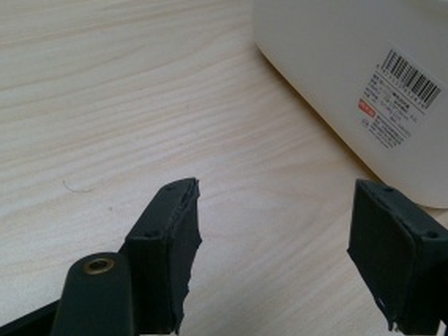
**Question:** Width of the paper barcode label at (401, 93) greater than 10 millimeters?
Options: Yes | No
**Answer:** Yes

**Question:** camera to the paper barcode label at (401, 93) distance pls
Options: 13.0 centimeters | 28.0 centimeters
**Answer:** 13.0 centimeters

